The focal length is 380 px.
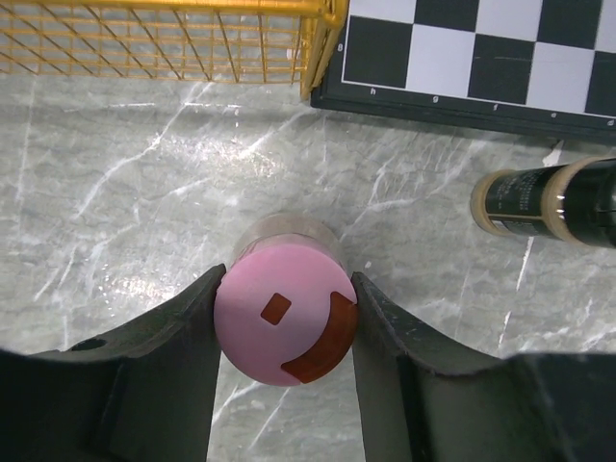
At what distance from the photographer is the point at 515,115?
0.213 metres

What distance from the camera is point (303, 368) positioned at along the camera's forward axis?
0.116 m

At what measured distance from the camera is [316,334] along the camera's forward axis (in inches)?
4.56

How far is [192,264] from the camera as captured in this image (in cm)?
22.9

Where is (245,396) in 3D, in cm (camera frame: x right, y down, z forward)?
(-3.9, 10.4, 23.9)

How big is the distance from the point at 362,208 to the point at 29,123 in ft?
0.658

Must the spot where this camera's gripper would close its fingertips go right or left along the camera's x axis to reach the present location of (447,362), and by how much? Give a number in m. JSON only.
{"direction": "right", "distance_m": 0.030}

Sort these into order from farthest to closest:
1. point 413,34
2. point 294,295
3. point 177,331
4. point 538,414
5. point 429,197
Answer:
point 429,197
point 413,34
point 294,295
point 177,331
point 538,414

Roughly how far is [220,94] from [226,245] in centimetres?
8.9

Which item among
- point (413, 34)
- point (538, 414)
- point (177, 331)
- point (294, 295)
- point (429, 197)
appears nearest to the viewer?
point (538, 414)

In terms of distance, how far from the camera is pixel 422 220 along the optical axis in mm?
236

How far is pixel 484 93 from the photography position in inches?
8.29

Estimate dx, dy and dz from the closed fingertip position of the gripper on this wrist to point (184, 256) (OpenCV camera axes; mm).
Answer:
(-68, -4, 78)

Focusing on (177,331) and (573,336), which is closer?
(177,331)

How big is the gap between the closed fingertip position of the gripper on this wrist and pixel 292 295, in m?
0.034

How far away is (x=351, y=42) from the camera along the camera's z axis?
20.3cm

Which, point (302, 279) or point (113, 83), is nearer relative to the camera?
point (302, 279)

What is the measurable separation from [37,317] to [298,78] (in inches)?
8.38

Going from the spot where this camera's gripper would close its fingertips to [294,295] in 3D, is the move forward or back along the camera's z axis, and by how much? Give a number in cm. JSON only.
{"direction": "back", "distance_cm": 3.4}

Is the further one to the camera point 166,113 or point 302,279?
point 166,113

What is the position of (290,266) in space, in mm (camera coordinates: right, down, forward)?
(-5, 10, 115)

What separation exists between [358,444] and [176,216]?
18.9cm

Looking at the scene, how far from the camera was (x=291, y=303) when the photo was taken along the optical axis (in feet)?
0.378

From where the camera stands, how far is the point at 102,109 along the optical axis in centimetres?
21.6

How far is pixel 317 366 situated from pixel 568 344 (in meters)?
0.223

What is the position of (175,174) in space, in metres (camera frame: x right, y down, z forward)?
(-0.078, -0.035, 0.223)

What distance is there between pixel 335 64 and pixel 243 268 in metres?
0.139
